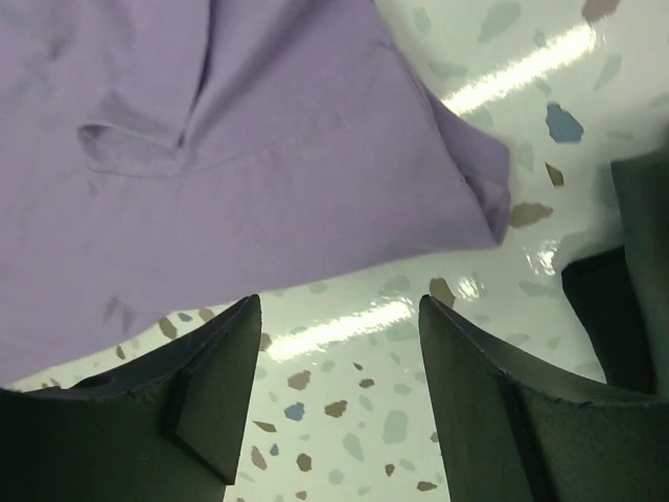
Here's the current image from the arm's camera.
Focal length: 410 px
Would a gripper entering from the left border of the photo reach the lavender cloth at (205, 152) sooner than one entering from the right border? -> Yes
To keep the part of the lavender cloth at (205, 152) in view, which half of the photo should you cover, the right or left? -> Right
